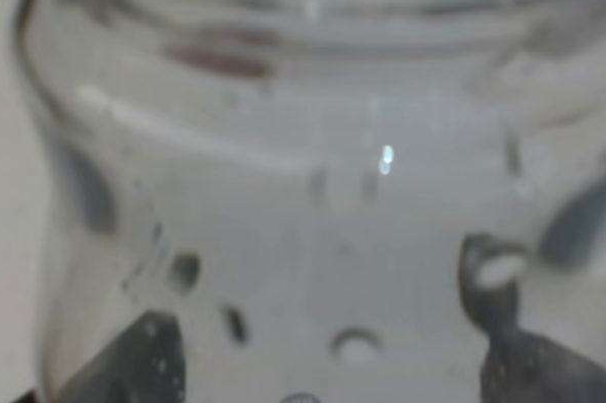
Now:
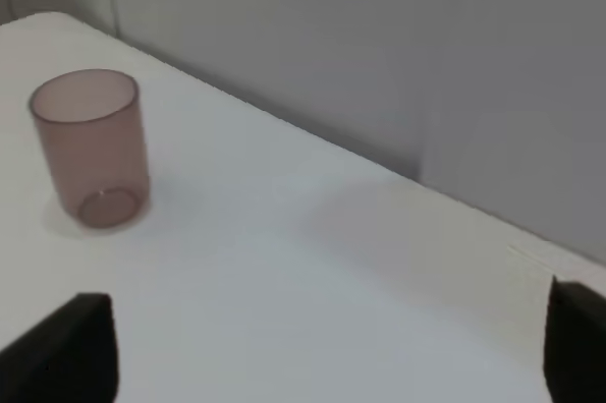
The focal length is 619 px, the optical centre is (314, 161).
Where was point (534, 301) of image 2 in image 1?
out of view
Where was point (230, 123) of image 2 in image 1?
out of view
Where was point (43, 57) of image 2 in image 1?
out of view
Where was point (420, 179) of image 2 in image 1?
out of view
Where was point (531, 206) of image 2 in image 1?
out of view
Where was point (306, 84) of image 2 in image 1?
out of view
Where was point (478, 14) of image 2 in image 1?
out of view
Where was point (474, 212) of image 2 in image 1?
out of view
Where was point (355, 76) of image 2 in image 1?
out of view
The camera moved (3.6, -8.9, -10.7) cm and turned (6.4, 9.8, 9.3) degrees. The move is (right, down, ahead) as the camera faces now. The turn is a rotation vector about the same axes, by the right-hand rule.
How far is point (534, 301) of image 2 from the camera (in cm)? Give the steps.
Same point in image 1: out of view, so can't triangulate
Depth ≈ 39.9 cm
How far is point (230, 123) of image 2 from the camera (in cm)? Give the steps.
Same point in image 1: out of view, so can't triangulate
Depth ≈ 53.3 cm
